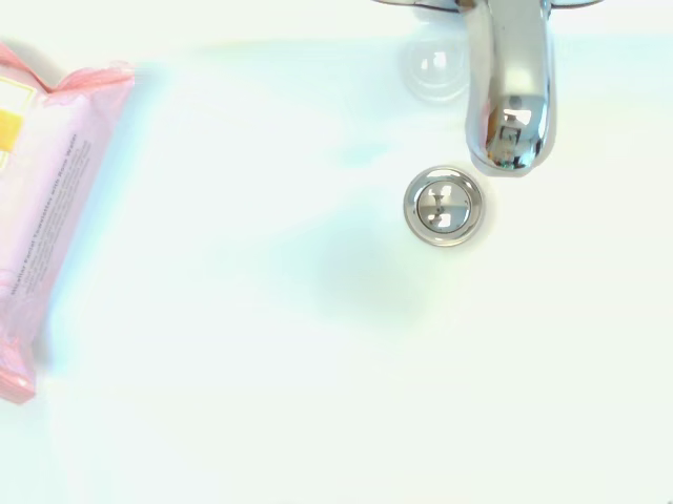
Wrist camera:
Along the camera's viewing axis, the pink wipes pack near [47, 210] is 41 cm out.
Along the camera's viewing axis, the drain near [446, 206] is 41 cm out.
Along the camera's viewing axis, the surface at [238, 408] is 42 cm out.
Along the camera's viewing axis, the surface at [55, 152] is 40 cm out.
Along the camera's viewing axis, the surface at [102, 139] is 43 cm out.
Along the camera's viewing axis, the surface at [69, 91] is 41 cm out.
